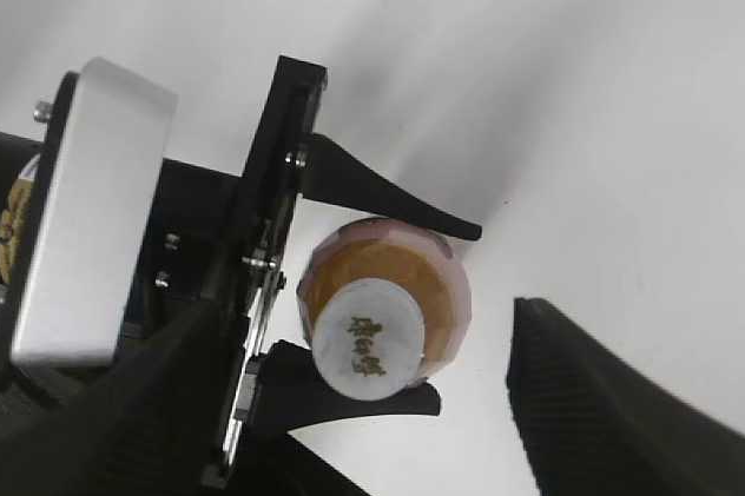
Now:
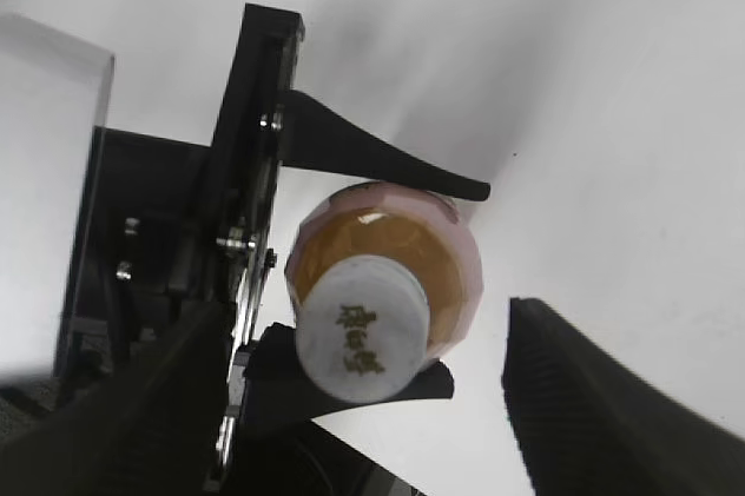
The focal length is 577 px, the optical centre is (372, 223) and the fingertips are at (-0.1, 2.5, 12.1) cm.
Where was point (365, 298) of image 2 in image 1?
[373, 312]
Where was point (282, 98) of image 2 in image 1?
[305, 139]
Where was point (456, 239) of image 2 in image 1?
[450, 272]
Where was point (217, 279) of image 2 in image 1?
[237, 294]
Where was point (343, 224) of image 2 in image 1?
[352, 252]
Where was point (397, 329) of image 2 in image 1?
[399, 339]
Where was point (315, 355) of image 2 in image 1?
[328, 357]
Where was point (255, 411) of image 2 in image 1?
[263, 414]
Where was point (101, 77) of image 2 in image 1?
[170, 116]
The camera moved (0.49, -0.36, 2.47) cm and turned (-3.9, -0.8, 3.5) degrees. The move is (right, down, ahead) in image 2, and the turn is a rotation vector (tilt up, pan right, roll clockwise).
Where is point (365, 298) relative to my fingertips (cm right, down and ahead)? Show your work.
Match in image 1: (373, 312)
Lens distortion: small
With the camera's turn undone = (373, 312) rotated by (3.9, 0.8, -3.5) degrees = (385, 272)
Disparity in y = 272 - 298 = -26 px
Pixels from centre = 272 - 223 = 49 px
Depth = (focal length * move down - pixels from centre * move ahead) / disparity = (577 * (-0.36) - 49 * 2.47) / (-26) = (-207.72 - 121.03) / (-26) = -328.75 / (-26) = 12.6 cm
Right of the camera = (x - centre x) * depth / focal length = (365 - 372) * 12.6 / 577 = -0.2 cm
Down from the camera = (y - centre y) * depth / focal length = (298 - 223) * 12.6 / 577 = 1.6 cm
Offset = (right, down, depth) - fingertips = (-0.2, 1.6, 12.6) - (-0.1, 2.5, 12.1) = (-0.1, -0.9, 0.5) cm
If I closed now, would that point be between the fingertips? maybe
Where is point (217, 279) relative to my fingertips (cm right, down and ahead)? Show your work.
Match in image 1: (237, 294)
Lens distortion: small
With the camera's turn undone = (237, 294) rotated by (3.9, 0.8, -3.5) degrees = (250, 262)
Disparity in x = 250 - 217 = 33 px
Pixels from centre = 250 - 372 = -122 px
Depth = (focal length * move right - pixels from centre * move ahead) / disparity = (577 * 0.49 - (-122) * 2.47) / 33 = (282.73 - (-301.34)) / 33 = 584.07 / 33 = 17.7 cm
Right of the camera = (x - centre x) * depth / focal length = (217 - 372) * 17.7 / 577 = -4.8 cm
Down from the camera = (y - centre y) * depth / focal length = (279 - 223) * 17.7 / 577 = 1.7 cm
Offset = (right, down, depth) - fingertips = (-4.8, 1.7, 17.7) - (-0.1, 2.5, 12.1) = (-4.7, -0.8, 5.6) cm
If I closed now, would that point be between the fingertips? no
